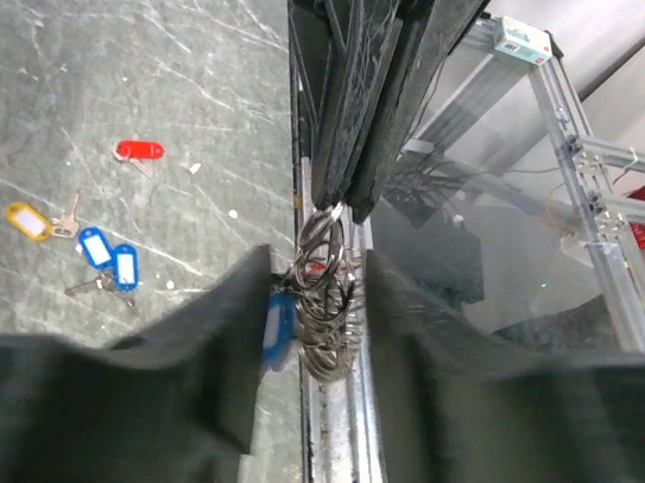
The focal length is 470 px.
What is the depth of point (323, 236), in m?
0.135
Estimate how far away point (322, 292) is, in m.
0.139
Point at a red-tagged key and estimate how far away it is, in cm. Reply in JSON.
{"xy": [128, 150], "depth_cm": 52.1}
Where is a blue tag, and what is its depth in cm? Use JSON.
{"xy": [97, 250], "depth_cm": 45.6}
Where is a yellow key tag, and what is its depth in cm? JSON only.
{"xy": [23, 216], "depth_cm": 44.7}
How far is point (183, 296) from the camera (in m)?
0.468
